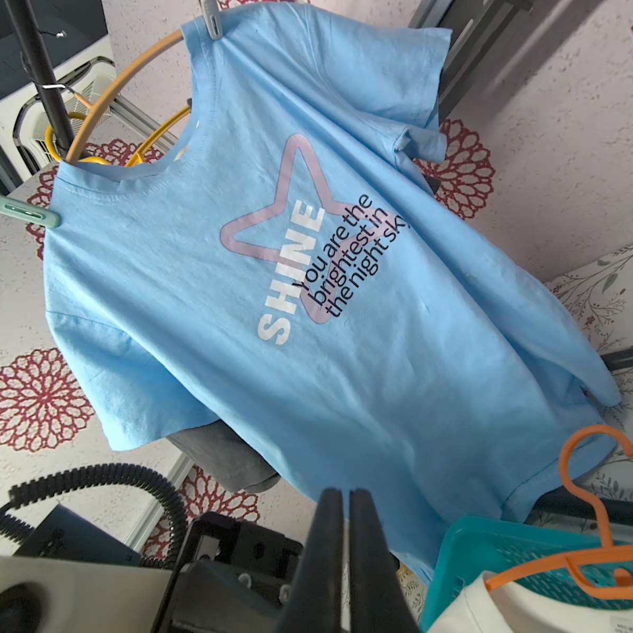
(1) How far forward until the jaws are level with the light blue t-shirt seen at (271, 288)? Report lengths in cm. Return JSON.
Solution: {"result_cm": 27.2}
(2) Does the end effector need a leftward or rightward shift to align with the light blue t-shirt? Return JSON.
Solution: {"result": "left"}
